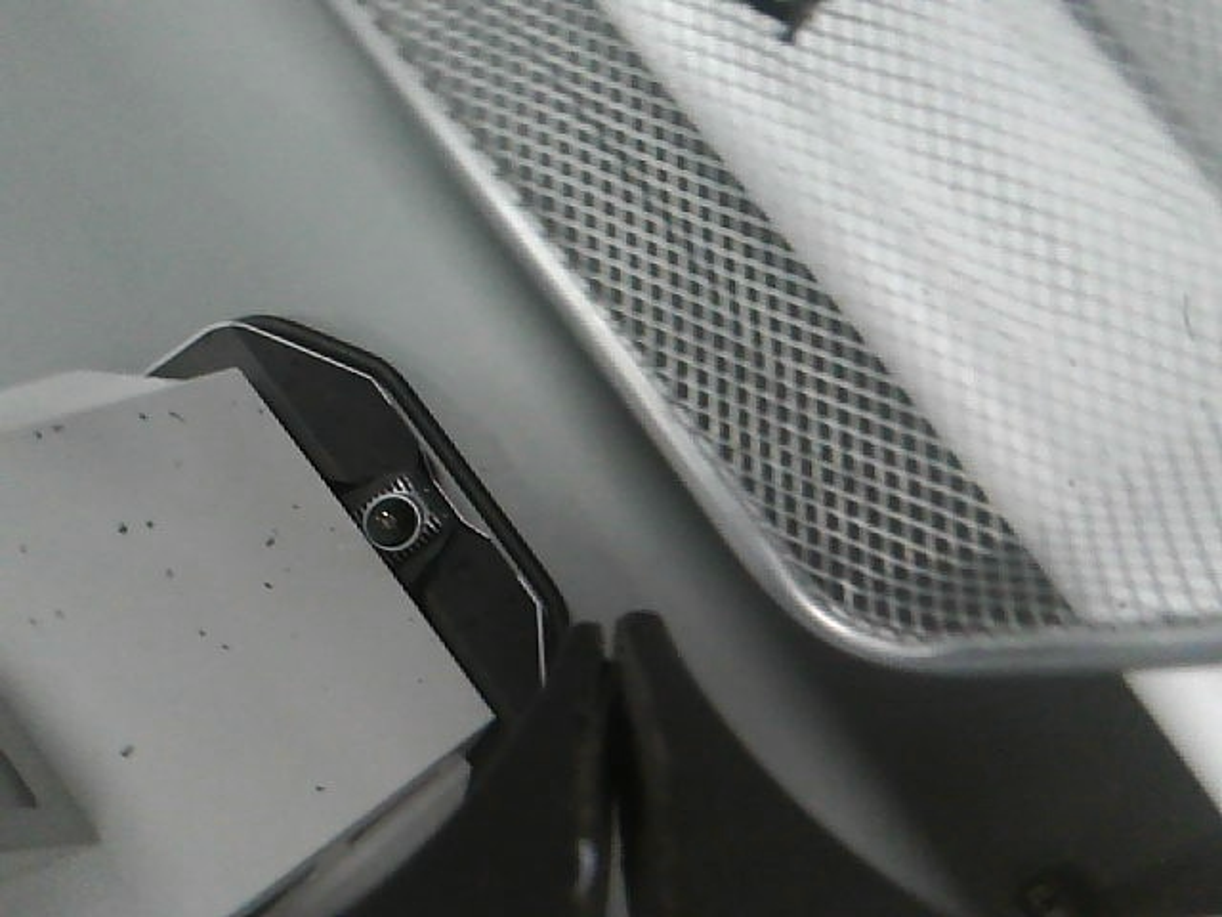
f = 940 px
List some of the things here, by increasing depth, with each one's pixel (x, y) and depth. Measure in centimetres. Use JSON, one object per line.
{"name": "metal mesh tray", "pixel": [791, 432], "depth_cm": 17.1}
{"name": "white paper sheet", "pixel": [199, 639], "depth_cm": 56.5}

